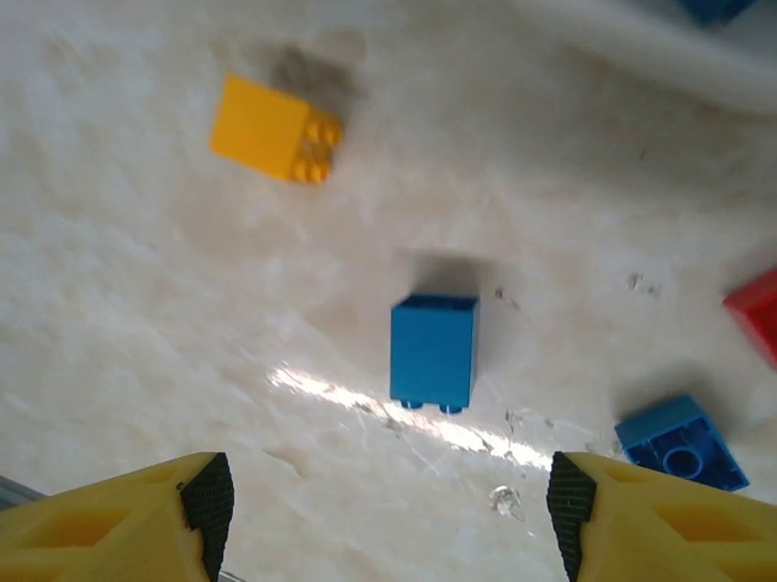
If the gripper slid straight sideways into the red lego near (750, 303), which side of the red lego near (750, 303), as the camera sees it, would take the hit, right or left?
Left.
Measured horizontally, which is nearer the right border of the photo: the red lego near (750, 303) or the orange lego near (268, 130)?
The red lego.
